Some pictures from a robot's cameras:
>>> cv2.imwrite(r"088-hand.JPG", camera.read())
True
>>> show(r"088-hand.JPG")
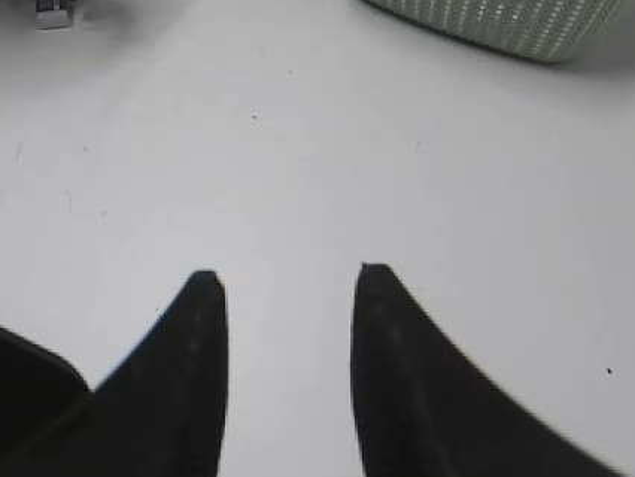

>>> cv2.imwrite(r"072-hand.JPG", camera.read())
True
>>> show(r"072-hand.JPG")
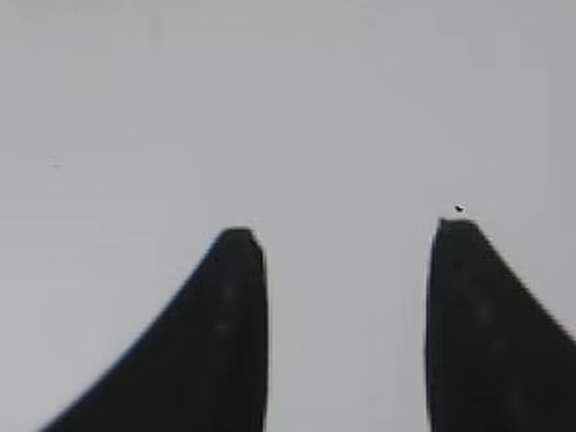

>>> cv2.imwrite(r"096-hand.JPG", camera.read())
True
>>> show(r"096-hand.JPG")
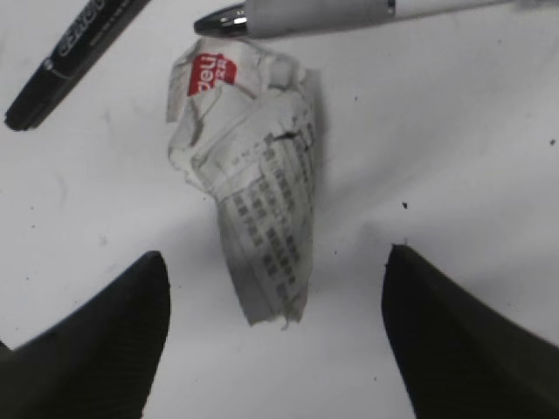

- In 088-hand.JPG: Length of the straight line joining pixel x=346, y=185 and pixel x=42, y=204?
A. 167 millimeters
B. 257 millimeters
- A.
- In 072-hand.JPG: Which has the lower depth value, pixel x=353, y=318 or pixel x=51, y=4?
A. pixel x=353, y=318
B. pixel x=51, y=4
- A.
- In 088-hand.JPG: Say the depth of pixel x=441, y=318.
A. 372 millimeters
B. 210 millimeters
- A.
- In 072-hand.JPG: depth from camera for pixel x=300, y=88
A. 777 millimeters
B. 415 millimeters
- B.
